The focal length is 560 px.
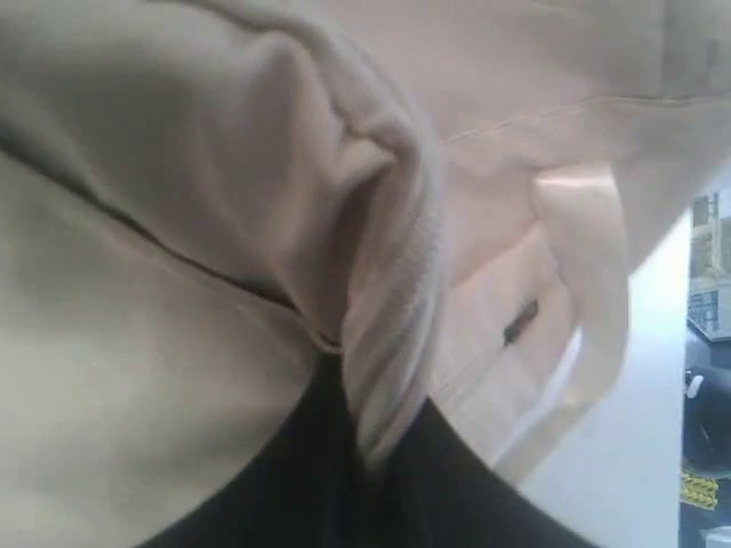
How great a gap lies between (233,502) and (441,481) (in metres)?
0.026

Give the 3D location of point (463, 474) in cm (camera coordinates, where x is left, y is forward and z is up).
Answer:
(-1.3, 7.6, -3.0)

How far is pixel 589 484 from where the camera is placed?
415 millimetres

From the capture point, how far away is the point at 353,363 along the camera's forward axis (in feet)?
0.349

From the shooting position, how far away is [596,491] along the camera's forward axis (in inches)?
16.45

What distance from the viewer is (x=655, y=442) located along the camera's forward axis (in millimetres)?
483

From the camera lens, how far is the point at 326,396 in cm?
9.7

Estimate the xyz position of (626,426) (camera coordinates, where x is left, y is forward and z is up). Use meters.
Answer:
(-0.214, 0.463, -0.144)

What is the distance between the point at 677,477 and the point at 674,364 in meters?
0.103

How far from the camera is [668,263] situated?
58.4cm

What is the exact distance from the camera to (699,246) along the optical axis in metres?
2.568

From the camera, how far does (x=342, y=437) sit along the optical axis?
0.279 ft

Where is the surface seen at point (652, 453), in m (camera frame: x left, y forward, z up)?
(-0.242, 0.477, -0.171)

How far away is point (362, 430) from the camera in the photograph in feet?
0.307
